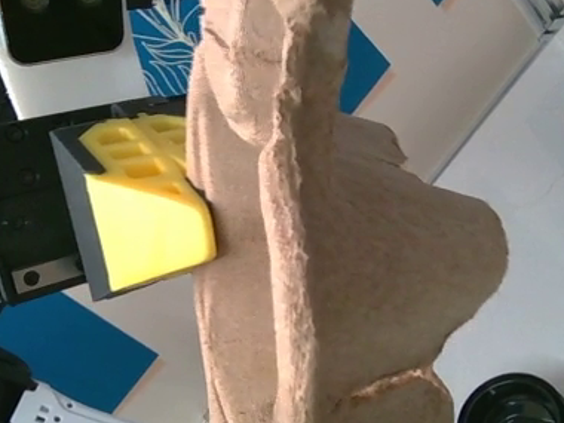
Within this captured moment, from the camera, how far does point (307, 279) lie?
0.070m

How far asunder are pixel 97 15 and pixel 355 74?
27.29 inches

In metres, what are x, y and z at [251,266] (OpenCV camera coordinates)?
(-0.008, 0.015, 0.153)

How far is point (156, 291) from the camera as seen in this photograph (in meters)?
0.803

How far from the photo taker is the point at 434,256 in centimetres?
9.2

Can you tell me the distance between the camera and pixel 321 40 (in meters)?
0.067

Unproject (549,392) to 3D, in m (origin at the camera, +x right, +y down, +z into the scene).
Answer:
(0.210, 0.142, 0.461)

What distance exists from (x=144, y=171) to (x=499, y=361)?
0.510m

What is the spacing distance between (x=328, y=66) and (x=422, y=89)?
87.9cm

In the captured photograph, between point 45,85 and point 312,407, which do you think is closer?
point 312,407

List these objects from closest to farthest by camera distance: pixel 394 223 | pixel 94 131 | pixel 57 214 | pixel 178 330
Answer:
pixel 394 223, pixel 94 131, pixel 57 214, pixel 178 330

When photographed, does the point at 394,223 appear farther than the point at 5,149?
No

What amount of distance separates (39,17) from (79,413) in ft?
1.342

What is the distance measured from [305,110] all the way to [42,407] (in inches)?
19.80

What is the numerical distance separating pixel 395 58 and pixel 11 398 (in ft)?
2.240

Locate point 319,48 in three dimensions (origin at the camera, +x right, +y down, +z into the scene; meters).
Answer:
(0.004, -0.018, 0.067)

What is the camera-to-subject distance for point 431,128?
93.0cm

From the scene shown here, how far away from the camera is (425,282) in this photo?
91 mm

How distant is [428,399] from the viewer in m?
0.103

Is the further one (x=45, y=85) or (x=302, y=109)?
(x=45, y=85)

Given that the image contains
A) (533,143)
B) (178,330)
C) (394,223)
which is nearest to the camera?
(394,223)

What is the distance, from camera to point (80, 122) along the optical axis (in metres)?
0.201

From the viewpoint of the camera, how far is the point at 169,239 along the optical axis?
152 millimetres
